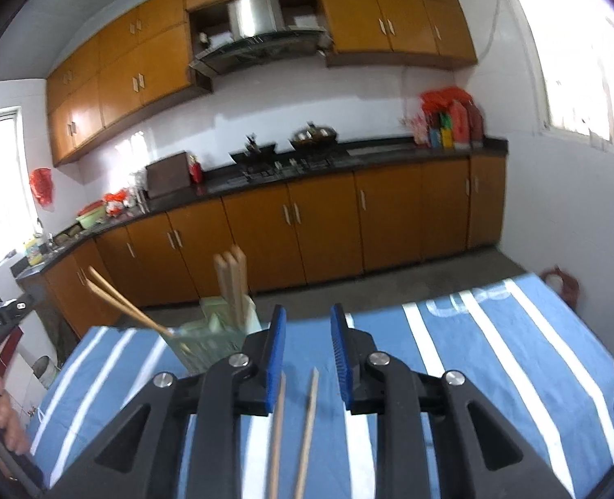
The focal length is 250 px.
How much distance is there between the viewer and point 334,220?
1.440m

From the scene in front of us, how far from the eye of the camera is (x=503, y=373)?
0.852 ft

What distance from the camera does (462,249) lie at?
1.560 metres

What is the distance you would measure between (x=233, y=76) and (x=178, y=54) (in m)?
0.499

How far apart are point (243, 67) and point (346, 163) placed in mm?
1094

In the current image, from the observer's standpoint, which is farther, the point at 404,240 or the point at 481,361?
the point at 404,240

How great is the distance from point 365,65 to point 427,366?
6.507ft

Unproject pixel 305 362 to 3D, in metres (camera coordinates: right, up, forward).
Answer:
(-0.002, -0.185, 0.383)

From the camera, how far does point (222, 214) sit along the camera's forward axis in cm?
138.5

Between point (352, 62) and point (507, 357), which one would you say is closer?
point (507, 357)

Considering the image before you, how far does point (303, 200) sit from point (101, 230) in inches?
58.20

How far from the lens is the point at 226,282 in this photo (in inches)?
8.22

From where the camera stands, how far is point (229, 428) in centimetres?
5.2

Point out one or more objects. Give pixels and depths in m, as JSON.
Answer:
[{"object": "holder", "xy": [211, 340], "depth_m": 0.283}, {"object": "cloth", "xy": [493, 352], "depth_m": 0.303}]

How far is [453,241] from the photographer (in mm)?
1529

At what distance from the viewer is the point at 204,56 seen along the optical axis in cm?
107.2

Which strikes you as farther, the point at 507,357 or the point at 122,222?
the point at 122,222

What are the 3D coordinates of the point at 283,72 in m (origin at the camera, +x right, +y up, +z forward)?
(-0.174, 1.311, 1.521)
